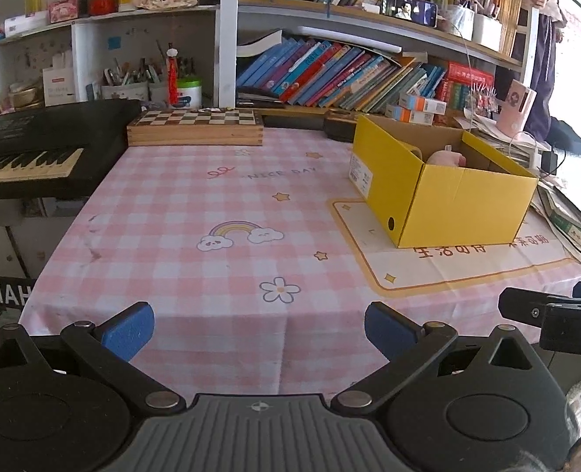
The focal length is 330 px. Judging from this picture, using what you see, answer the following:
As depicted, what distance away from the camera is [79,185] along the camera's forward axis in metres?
0.476

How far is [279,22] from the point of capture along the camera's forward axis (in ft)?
2.740

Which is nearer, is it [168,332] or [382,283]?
[168,332]

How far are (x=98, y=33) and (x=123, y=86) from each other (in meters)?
0.226

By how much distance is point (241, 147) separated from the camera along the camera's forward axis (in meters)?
0.645

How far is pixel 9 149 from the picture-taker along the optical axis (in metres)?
0.515

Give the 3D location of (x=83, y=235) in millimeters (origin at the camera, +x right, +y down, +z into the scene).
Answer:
(-263, 1, 360)

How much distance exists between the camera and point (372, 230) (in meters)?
0.442

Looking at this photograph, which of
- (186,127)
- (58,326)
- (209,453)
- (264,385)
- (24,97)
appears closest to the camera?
(209,453)

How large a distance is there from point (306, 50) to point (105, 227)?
688 mm

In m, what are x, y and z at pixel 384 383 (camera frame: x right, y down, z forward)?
(0.022, 0.033, 0.067)

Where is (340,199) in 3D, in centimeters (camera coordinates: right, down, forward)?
(7.8, -5.7, 50.7)

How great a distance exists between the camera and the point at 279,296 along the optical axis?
322 mm

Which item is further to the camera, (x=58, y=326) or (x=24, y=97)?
(x=24, y=97)

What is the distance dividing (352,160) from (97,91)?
763 mm

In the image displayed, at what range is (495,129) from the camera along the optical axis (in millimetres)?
784

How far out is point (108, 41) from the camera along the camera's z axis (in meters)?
0.808

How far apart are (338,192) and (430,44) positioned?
0.775 m

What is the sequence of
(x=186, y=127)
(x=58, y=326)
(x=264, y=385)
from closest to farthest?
(x=58, y=326), (x=264, y=385), (x=186, y=127)

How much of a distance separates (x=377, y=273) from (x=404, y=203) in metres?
0.095

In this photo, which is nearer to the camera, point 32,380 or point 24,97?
point 32,380

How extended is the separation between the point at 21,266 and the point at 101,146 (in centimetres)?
83.1

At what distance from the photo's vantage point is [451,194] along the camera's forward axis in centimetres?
37.3
